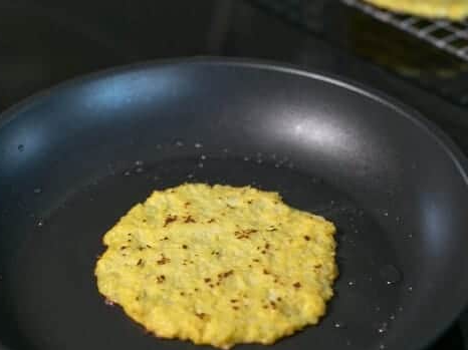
[INFO] sensor-to-yellow cauliflower tortilla at pixel 220,266 distance: 648 mm.
